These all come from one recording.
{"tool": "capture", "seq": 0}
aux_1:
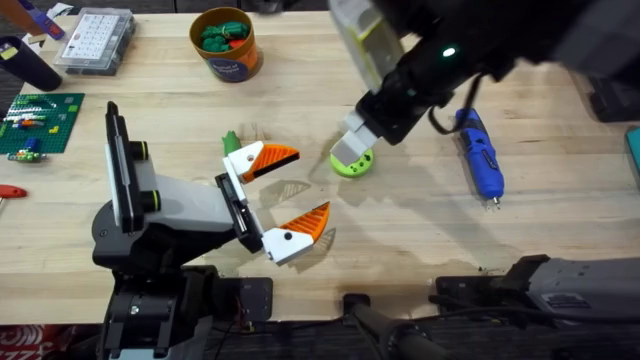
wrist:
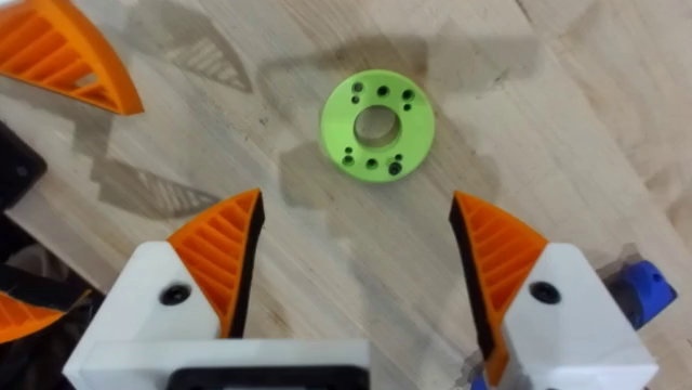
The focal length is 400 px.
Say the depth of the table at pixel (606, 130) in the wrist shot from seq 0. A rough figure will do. 32 centimeters
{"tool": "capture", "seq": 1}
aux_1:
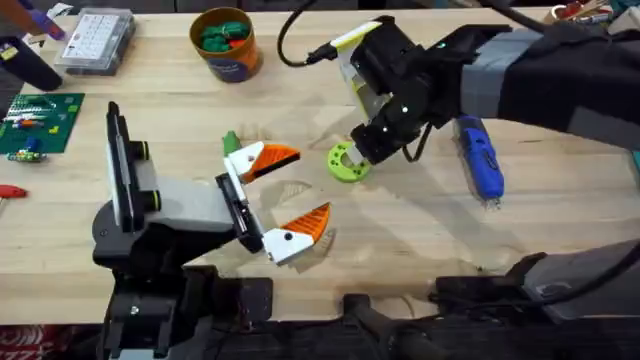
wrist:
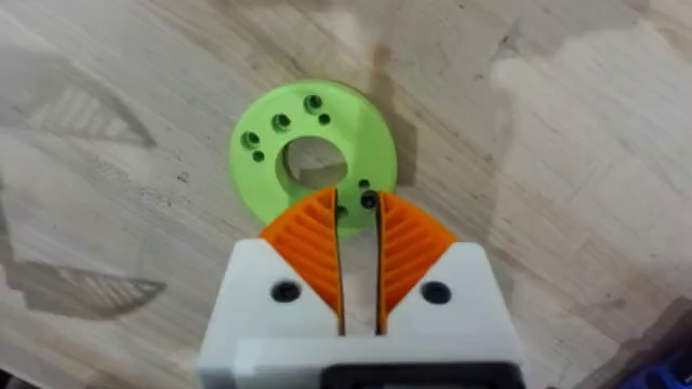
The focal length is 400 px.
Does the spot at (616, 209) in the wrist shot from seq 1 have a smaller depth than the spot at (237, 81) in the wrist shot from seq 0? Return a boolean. true
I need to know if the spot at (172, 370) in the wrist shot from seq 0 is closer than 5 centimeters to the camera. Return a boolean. false
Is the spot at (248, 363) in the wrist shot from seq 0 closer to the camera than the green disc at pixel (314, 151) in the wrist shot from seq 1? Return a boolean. true
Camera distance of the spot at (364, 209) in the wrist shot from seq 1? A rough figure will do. 20 centimeters
